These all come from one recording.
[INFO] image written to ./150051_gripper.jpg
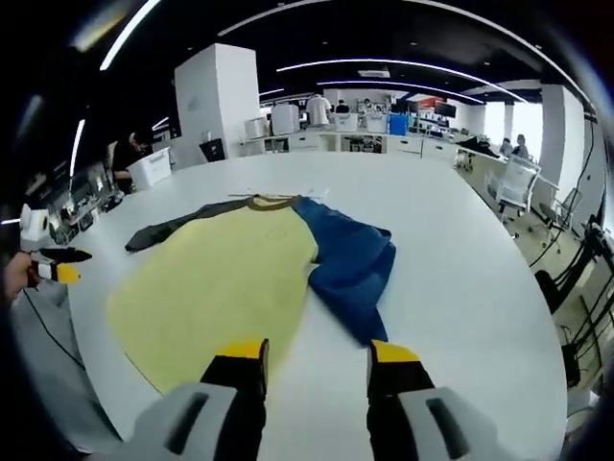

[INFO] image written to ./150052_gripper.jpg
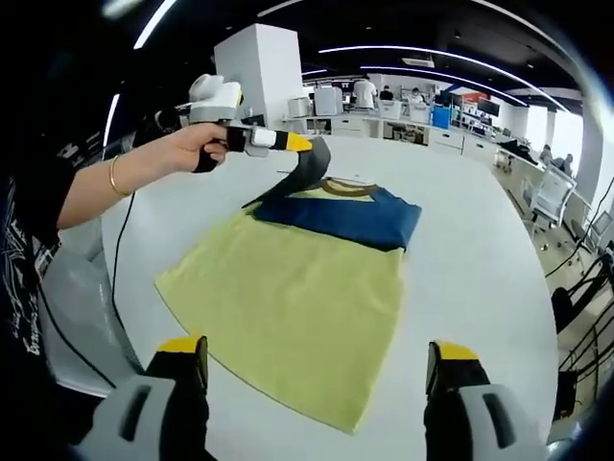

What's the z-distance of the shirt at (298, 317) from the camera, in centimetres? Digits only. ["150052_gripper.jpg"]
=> 21.7
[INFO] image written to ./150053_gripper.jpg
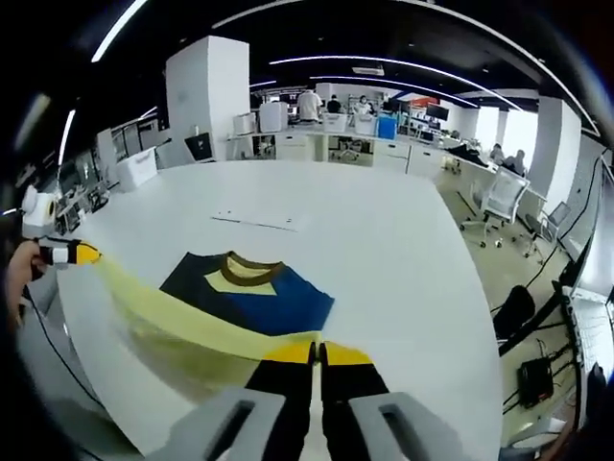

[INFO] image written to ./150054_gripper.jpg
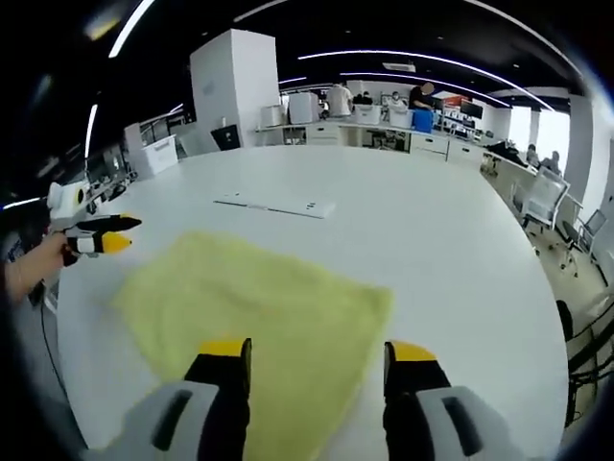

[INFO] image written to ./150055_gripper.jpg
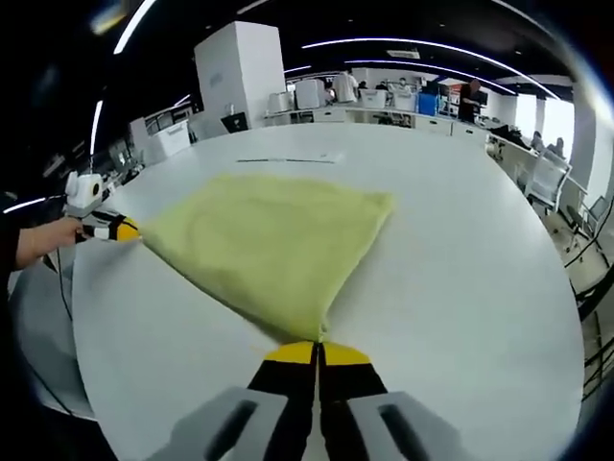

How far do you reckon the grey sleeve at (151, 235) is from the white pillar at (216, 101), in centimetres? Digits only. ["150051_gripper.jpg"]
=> 271.9
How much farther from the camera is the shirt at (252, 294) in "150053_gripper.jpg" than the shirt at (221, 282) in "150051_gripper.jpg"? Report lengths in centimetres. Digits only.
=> 7.4
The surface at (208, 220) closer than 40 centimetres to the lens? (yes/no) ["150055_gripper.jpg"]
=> yes
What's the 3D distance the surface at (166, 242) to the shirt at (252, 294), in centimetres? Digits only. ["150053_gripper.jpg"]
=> 34.3
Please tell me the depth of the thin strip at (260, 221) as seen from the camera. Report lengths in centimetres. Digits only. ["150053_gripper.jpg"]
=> 51.8
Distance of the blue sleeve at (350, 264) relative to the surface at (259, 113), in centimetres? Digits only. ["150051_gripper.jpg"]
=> 351.0
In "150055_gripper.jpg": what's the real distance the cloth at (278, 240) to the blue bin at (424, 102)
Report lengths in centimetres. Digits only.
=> 231.7
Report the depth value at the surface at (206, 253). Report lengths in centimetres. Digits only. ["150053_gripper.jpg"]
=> 41.9
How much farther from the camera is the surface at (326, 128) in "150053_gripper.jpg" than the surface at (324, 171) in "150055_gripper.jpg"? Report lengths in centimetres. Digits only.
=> 163.1
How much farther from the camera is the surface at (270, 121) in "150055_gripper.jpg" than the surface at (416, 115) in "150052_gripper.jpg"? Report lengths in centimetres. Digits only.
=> 83.9
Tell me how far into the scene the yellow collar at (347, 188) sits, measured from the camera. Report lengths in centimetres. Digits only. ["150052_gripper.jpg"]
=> 44.3
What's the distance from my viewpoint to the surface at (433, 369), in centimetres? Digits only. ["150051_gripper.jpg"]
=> 13.7
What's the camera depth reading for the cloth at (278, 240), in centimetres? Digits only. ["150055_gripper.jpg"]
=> 19.5
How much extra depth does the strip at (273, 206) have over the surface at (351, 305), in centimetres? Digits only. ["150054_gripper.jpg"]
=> 19.4
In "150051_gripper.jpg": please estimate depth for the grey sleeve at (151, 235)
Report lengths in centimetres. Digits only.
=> 38.9
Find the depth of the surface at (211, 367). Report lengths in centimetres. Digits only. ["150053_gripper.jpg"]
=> 19.4
